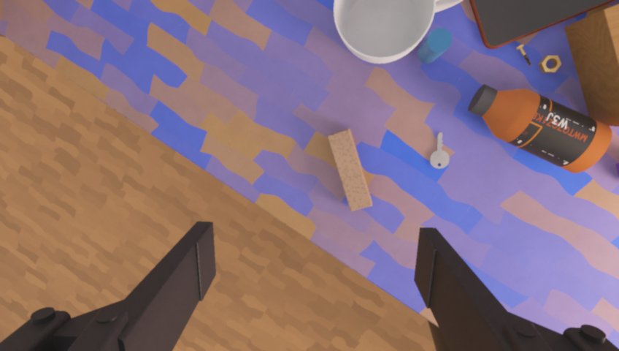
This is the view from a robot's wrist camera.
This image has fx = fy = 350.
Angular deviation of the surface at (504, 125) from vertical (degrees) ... 41
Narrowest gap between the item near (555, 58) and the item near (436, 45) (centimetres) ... 10.3
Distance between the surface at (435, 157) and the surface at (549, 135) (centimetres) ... 10.9
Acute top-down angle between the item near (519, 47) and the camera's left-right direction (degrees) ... 57
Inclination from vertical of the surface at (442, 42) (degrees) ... 90
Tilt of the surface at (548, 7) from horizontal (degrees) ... 0
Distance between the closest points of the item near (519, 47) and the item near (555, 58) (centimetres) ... 0.8
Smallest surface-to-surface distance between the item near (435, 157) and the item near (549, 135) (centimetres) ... 3.7
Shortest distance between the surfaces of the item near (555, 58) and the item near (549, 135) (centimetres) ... 3.0
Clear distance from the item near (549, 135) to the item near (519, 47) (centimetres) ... 3.2
